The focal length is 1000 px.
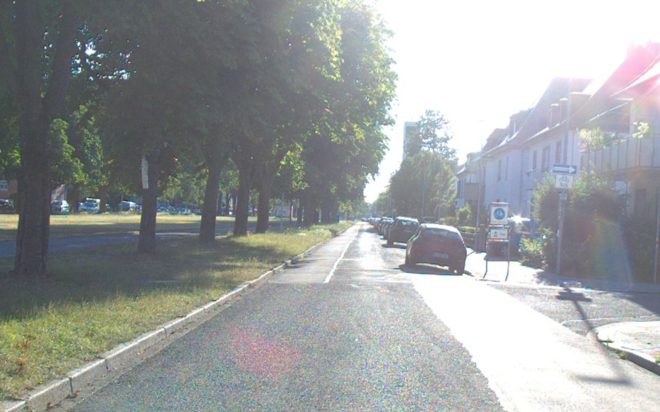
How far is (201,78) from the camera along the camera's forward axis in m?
25.0

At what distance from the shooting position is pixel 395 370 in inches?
413

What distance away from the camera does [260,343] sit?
12.5m

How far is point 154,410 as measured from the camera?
8167 millimetres

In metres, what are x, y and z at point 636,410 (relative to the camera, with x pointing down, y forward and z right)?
(1.74, 8.85, 2.73)

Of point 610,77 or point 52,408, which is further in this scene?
point 610,77

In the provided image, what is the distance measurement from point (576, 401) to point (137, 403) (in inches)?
154

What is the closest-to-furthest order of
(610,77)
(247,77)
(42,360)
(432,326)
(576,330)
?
(42,360) → (432,326) → (576,330) → (247,77) → (610,77)

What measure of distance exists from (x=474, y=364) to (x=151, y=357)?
3.62 m

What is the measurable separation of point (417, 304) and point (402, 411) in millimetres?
9841

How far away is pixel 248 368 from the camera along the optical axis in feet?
34.4

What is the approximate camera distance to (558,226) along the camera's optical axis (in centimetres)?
3907

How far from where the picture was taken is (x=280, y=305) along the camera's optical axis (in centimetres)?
1805

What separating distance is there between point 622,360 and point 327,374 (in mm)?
4501

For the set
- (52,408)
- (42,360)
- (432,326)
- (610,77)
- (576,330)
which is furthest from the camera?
(610,77)

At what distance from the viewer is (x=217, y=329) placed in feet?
45.6

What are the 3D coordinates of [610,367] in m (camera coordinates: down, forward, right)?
(1.83, 11.80, 3.33)

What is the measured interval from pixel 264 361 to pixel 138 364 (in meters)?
1.37

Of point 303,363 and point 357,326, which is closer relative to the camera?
point 303,363

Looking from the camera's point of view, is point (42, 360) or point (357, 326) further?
point (357, 326)

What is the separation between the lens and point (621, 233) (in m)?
31.1

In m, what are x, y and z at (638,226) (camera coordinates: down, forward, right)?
(0.61, 31.34, 9.72)

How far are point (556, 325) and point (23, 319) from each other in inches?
334
